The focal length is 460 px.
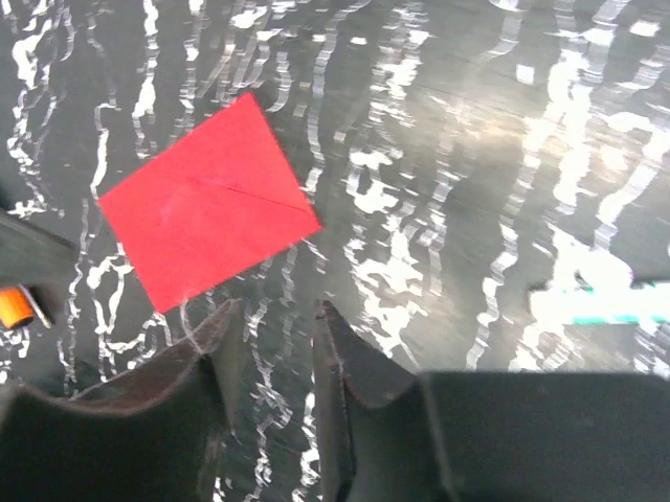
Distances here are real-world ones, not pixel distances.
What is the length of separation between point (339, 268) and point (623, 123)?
0.19 metres

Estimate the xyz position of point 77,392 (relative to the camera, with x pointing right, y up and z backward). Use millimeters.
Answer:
(-250, -138, -418)

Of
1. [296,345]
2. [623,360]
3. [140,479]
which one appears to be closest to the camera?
[140,479]

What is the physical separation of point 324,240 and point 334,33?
13.6cm

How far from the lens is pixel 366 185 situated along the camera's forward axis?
12.15 inches

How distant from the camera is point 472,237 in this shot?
297 millimetres

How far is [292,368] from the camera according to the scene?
1.149 feet

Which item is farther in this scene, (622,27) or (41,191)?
(41,191)

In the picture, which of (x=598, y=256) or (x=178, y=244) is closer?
(x=598, y=256)

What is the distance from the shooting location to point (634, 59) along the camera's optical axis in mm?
259

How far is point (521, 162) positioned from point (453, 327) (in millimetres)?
114

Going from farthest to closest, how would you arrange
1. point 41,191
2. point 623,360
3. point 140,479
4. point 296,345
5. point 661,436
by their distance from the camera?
point 41,191 → point 296,345 → point 623,360 → point 140,479 → point 661,436

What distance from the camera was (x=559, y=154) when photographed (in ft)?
0.91

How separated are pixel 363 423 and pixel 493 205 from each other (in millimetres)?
249

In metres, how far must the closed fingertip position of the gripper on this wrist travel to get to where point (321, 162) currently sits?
0.18

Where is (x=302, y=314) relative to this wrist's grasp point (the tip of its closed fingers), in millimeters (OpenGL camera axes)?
(-6, -28, -191)

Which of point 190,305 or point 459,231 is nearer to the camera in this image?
point 459,231

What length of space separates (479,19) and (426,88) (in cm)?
4.7

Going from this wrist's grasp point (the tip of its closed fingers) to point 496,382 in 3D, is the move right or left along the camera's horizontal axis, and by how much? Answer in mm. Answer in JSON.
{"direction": "right", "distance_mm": 32}

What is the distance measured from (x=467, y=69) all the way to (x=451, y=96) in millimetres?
17

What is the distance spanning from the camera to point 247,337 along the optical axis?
0.36 metres

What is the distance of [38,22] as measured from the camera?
1.156 ft

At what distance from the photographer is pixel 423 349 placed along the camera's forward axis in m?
0.32

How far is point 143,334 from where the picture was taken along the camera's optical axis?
38.3cm

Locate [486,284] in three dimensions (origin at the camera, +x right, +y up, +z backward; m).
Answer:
(0.097, -0.022, -0.301)

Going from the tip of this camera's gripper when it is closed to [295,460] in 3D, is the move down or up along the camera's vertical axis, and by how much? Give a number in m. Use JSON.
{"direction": "down", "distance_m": 0.152}

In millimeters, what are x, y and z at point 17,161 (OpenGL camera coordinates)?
(-287, 81, -385)
